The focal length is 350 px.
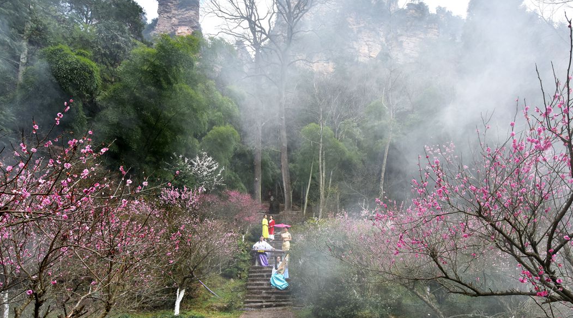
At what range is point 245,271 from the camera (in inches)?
449

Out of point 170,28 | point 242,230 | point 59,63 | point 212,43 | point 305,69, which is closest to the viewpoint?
point 59,63

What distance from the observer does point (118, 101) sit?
11.5m

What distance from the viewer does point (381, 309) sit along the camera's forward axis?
6.90m

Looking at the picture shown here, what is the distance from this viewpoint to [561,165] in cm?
328

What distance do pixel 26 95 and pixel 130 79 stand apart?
8.53 feet

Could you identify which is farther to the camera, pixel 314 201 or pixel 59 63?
pixel 314 201

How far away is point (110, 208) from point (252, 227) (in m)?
12.1

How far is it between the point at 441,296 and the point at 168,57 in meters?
10.5

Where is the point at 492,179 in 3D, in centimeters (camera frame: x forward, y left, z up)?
(413, -257, -25)

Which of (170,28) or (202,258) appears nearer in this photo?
(202,258)

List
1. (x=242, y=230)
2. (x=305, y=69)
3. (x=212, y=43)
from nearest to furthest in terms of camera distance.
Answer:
1. (x=242, y=230)
2. (x=212, y=43)
3. (x=305, y=69)

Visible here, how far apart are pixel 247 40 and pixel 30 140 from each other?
1041 centimetres

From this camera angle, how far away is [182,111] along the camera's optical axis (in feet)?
39.9

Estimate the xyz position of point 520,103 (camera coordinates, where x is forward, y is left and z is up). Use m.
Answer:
(13.42, -9.52, 2.27)

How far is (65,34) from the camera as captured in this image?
523 inches

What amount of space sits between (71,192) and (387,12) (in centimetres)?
3669

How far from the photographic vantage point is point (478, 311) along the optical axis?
6741mm

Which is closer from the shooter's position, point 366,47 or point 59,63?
point 59,63

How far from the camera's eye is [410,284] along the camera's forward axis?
18.6ft

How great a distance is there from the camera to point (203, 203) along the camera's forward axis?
42.6 feet

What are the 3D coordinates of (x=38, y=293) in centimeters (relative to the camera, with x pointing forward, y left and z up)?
(226, 146, -81)

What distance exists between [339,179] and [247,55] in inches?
334
